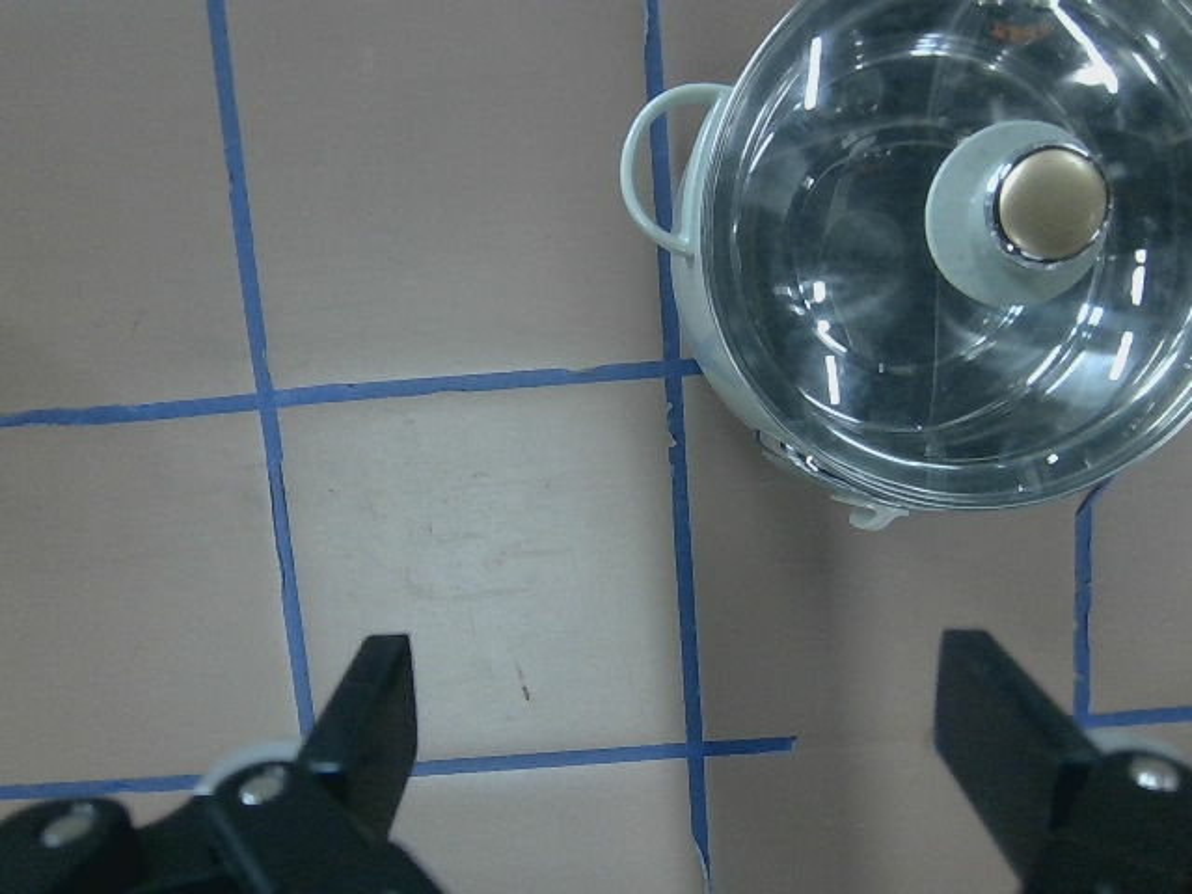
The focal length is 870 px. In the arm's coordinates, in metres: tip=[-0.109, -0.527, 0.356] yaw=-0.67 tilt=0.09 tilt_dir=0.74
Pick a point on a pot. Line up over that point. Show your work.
Pot: pixel (863, 339)
Spot straight below the gripper: (636, 438)
Gap right in the image ≈ 0.110 m
Gap up in the image ≈ 0.056 m
Image right, in the arm's axes = (cos(yaw), sin(yaw)) = (cos(-0.67), sin(-0.67)) = (0.784, -0.621)
Image up, in the arm's axes = (-sin(yaw), cos(yaw)) = (0.621, 0.784)
Move = gap right * image right + gap up * image up = 0.110 * (0.784, -0.621) + 0.056 * (0.621, 0.784) = (0.121, -0.024) m
New position = tip + move = (-0.109, -0.527) + (0.121, -0.024) = (0.012, -0.551) m
Length of the move = sqrt(0.121^2 + (-0.024)^2) = 0.123 m
Already lined up (within 0.02 m)? 0.123 >= 0.02, so no
